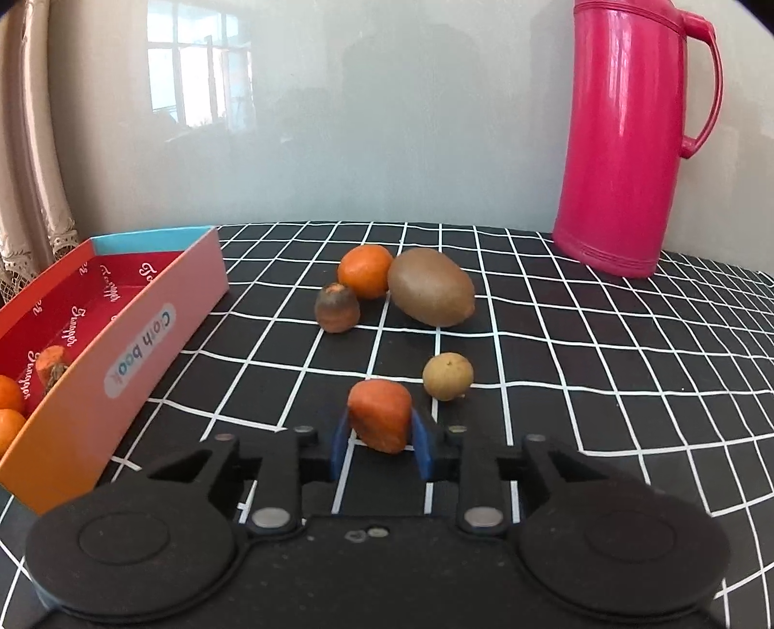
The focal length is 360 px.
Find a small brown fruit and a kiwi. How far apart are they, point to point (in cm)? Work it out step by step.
Small brown fruit: pixel (337, 308), depth ≈ 23.3 cm
Kiwi: pixel (431, 289), depth ≈ 22.0 cm
Difference across the image ≈ 6.0 cm
Depth difference = 23.3 − 22.0 = 1.3 cm
Total distance = √(difference across the image² + depth difference²) = √(6.0² + 1.3²) = 6.1 cm
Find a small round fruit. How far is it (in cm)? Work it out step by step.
Location: (447, 374)
Edges: (424, 384), (472, 367)
Apparent span = √((472 − 424)² + (384 − 367)²) = 51 px
Physical span ≈ 2.6 cm
Distance = focal length × physical span / apparent span = 360 × 2.6 / 51 = 18.4 cm
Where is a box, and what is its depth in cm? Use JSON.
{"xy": [151, 313], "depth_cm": 18.7}
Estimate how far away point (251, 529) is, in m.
0.052
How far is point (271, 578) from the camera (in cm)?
4.2
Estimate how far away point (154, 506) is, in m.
0.052
